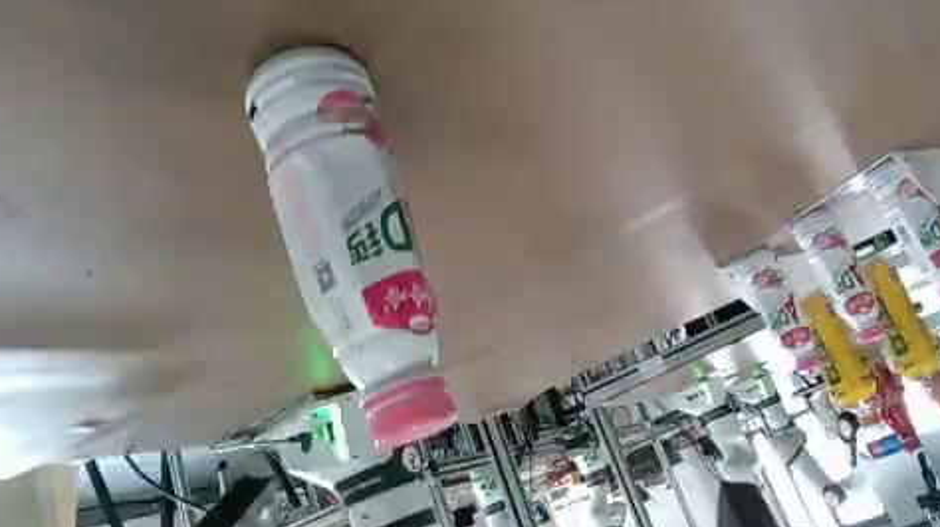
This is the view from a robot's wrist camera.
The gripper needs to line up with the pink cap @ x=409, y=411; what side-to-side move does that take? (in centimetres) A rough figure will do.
left: 5
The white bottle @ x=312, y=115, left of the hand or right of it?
left
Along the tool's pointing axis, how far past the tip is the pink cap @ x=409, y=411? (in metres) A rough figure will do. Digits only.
0.18
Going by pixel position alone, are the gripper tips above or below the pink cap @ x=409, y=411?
below
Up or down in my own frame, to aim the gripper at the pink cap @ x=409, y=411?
down
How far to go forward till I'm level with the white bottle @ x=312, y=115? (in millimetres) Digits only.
229
